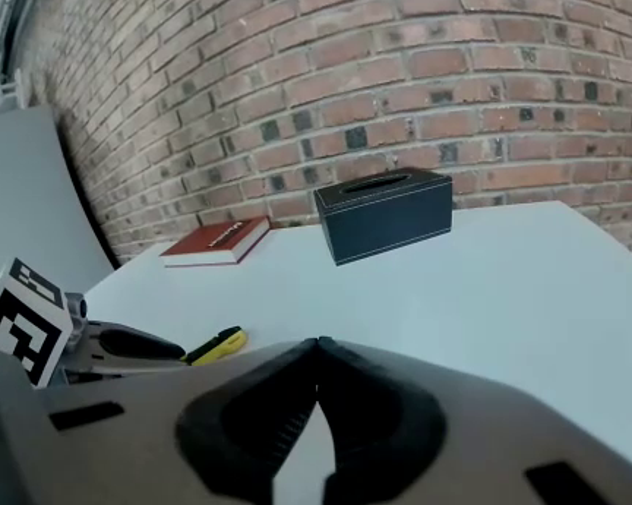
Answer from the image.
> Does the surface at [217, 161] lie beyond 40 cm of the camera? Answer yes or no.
Yes.
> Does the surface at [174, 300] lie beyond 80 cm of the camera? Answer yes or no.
No.
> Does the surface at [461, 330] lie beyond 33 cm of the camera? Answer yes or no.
No.
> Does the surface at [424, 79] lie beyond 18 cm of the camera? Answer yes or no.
Yes.
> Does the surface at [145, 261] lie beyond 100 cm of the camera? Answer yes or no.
No.
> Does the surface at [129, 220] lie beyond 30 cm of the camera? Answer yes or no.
Yes.
